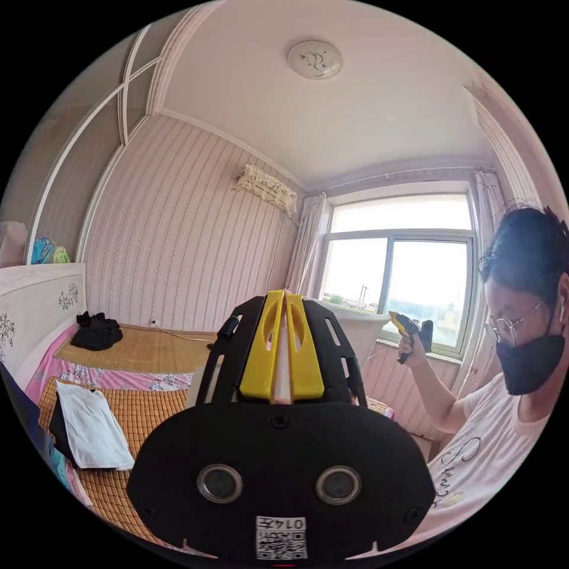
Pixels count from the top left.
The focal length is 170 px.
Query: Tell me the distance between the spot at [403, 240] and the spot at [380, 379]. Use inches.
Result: Estimated: 70.1 in.
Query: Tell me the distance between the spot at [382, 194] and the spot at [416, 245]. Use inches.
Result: Estimated: 36.2 in.
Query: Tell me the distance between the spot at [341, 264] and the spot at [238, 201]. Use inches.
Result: Estimated: 72.1 in.
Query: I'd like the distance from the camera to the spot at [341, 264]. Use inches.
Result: It's about 104.2 in away.
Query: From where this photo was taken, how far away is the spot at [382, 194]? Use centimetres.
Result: It's 200.6 cm away.
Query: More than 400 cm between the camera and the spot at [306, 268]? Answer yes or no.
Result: No
